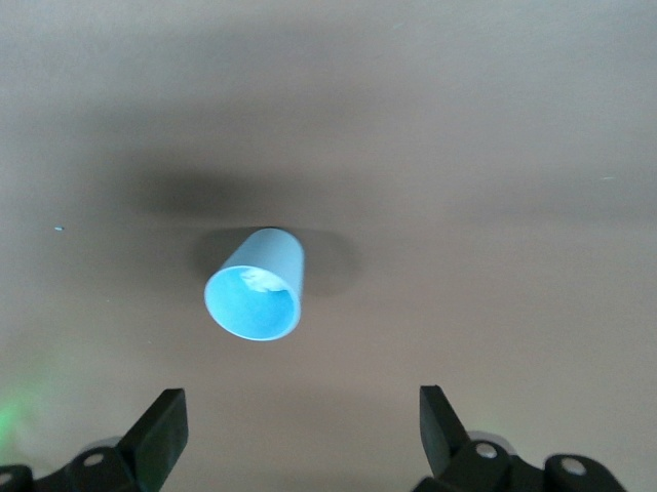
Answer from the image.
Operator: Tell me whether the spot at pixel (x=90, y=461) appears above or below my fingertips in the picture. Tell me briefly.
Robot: The spot at pixel (x=90, y=461) appears below the fingertips in the picture.
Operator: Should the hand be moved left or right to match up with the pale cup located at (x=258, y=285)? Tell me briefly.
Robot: Left!
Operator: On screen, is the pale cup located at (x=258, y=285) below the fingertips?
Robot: No.
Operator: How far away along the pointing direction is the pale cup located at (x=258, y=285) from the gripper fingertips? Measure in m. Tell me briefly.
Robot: Around 0.203 metres to go.
